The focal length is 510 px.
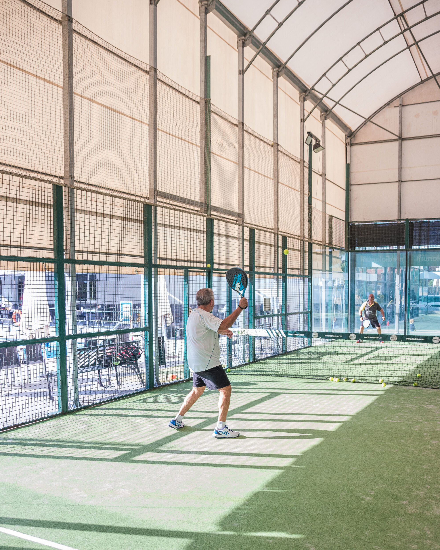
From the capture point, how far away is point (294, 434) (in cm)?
568

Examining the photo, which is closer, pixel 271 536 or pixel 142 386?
pixel 271 536

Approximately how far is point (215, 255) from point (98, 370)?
12.5ft

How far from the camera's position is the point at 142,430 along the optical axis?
19.1ft

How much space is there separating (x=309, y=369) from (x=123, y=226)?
16.1 ft

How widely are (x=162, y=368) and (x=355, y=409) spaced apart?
10.7 feet

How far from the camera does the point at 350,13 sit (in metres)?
12.5

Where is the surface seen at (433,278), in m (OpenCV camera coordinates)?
(7.04, 0.10, 16.74)

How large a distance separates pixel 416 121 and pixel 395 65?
230 centimetres

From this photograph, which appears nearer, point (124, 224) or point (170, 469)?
point (170, 469)

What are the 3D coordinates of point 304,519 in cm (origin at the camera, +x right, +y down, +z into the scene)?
(60, 172, 357)

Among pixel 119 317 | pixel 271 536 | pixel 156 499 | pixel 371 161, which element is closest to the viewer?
pixel 271 536

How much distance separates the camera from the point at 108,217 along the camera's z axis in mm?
7505

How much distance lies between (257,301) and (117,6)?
642 cm

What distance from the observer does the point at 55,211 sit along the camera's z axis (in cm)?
649

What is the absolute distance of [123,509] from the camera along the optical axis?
12.3 ft

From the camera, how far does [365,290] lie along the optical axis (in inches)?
702

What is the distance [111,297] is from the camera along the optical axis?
7.44 meters

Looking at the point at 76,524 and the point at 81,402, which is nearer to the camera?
the point at 76,524

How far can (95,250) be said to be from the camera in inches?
286

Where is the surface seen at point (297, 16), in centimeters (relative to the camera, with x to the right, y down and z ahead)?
(180, -595, 1176)

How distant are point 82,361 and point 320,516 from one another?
4209 millimetres

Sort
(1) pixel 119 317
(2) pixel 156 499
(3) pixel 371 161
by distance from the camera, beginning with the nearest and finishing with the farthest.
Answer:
(2) pixel 156 499 → (1) pixel 119 317 → (3) pixel 371 161
